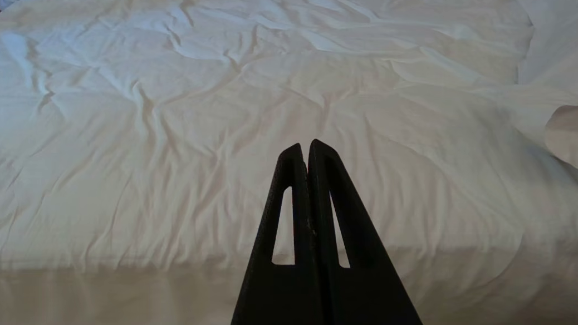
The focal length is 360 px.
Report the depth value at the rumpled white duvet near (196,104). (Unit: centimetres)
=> about 60.4cm
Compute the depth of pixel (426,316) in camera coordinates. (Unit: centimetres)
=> about 49.6cm
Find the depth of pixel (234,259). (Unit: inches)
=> about 17.0in
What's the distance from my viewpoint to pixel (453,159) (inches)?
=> about 20.1in
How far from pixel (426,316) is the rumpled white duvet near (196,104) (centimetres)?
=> about 47.7cm
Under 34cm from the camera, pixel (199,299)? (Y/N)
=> N
